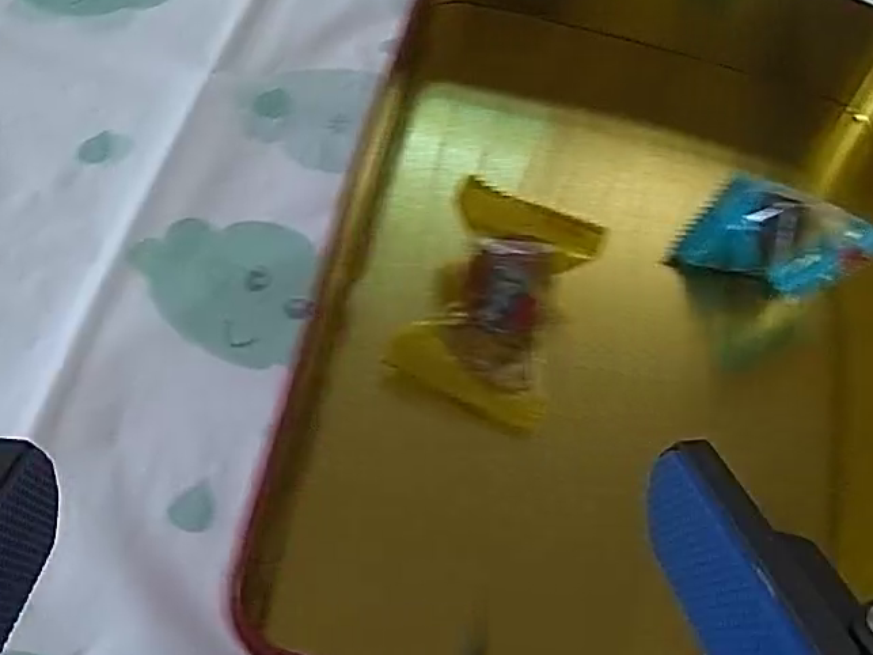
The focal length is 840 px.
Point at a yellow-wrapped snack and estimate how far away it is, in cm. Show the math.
Position in the image: (469, 352)
Edge pixels: (456, 400), (545, 207)
Size in the image = √((545 − 456)² + (400 − 207)²) = 213 px
Physical size ≈ 5.7 cm
Distance = focal length × physical size ÷ size in the image = 840 × 5.7 ÷ 213 = 22.5 cm
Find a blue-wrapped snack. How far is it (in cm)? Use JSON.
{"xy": [763, 228], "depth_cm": 22.2}
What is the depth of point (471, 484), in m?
0.199
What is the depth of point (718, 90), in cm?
28.6
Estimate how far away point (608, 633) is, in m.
0.177
